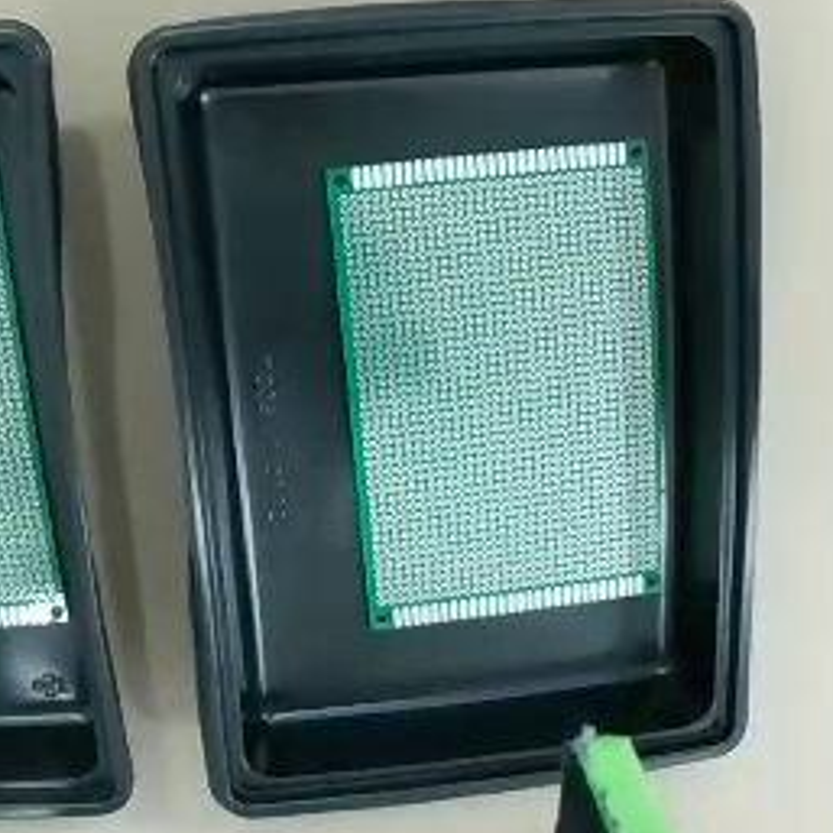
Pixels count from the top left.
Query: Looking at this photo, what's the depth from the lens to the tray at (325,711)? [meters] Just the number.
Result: 0.306
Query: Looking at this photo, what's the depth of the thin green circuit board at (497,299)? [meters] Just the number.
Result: 0.278
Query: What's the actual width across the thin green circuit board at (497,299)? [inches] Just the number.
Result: 3.1
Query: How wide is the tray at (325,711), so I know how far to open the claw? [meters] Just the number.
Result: 0.135
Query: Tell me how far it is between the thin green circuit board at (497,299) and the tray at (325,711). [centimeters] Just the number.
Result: 11.8
